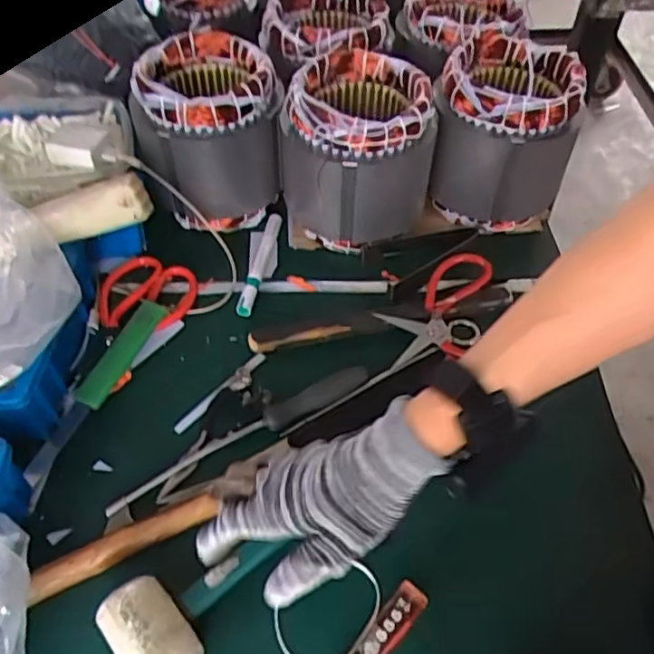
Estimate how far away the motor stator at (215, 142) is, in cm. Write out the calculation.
Opposite edges: (221, 30), (221, 231)
Real size across the line of sight ~ 21.0 cm
Size in pixels = 231 - 30 = 201 px
Focal length ~ 620 px
Distance from the camera = focal length * real size / size in pixels = 620 * 21.0 / 201 = 64.8 cm
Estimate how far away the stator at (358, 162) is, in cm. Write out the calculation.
Opposite edges: (355, 47), (356, 253)
Real size across the line of sight ~ 20.9 cm
Size in pixels = sqrt((356 - 355)**2 + (253 - 47)**2) = 206 px
Distance from the camera = focal length * real size / size in pixels = 620 * 20.9 / 206 = 62.9 cm
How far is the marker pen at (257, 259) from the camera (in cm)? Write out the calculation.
Opposite edges: (281, 216), (239, 316)
Real size across the line of sight ~ 11.4 cm
Size in pixels = sqrt((281 - 239)**2 + (316 - 216)**2) = 108 px
Distance from the camera = focal length * real size / size in pixels = 620 * 11.4 / 108 = 65.4 cm
